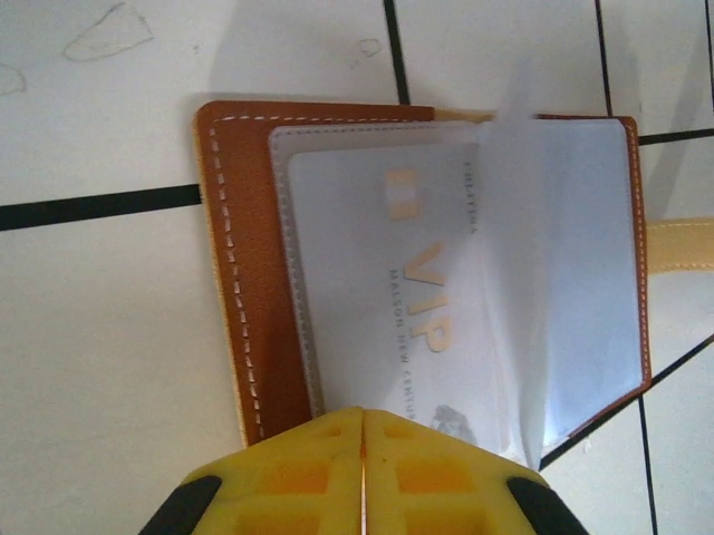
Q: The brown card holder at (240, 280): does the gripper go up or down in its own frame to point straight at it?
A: Up
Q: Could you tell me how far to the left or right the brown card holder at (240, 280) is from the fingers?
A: Left 2 cm
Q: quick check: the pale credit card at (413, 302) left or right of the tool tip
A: Right
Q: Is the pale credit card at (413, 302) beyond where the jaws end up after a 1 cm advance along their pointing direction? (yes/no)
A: Yes
